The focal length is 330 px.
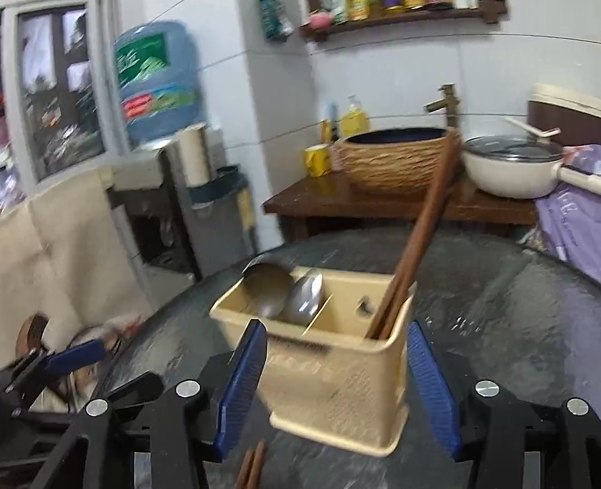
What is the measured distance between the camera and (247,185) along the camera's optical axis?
1.10 metres

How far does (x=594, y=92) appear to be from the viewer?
67.9 cm

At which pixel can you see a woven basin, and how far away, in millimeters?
(392,159), 782 millimeters

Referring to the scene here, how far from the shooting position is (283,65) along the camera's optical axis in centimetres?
104.6

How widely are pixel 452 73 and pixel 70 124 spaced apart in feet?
4.61

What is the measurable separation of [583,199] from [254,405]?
0.77 meters

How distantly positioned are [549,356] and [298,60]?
4.019ft

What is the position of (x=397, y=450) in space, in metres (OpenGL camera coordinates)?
(0.085, -0.191, -0.249)

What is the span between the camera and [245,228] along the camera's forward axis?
1188 millimetres

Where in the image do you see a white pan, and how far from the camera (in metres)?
[513, 167], 0.612 metres

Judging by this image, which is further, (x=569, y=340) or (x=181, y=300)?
(x=181, y=300)

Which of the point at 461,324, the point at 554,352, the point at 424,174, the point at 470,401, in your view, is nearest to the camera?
the point at 470,401

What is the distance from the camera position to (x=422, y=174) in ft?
2.60

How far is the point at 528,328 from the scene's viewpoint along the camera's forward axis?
0.33 meters

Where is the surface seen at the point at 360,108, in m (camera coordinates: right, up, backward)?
(0.222, 0.526, -1.174)

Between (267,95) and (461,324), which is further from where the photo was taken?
(267,95)

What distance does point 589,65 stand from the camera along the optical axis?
646 mm

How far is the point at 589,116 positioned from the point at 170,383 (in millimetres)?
1130

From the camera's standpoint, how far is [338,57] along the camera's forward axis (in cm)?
112.2
